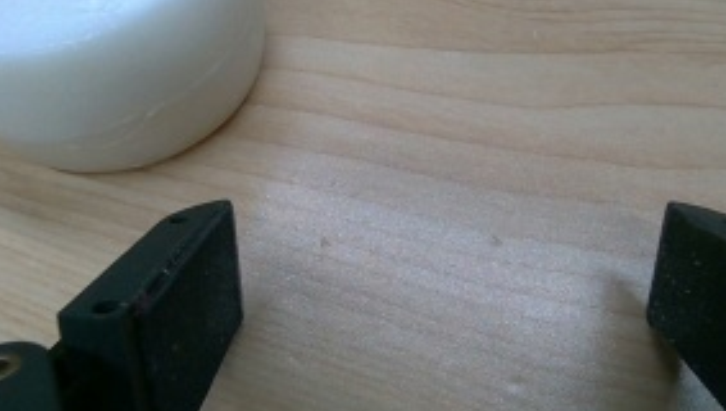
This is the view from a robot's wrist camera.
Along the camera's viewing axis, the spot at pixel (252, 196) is 4.6 in out.
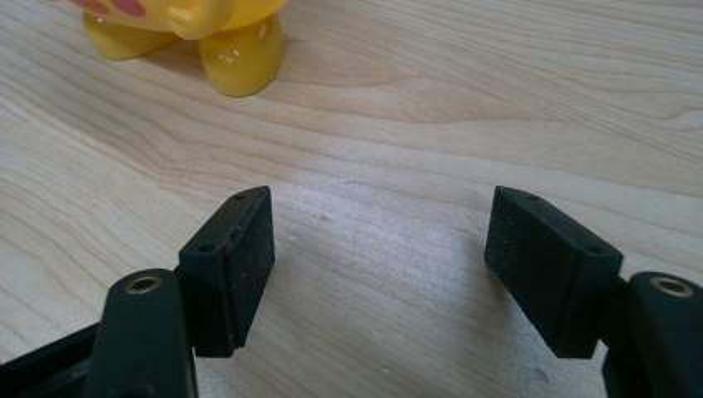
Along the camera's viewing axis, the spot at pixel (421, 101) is 5.4 in out.
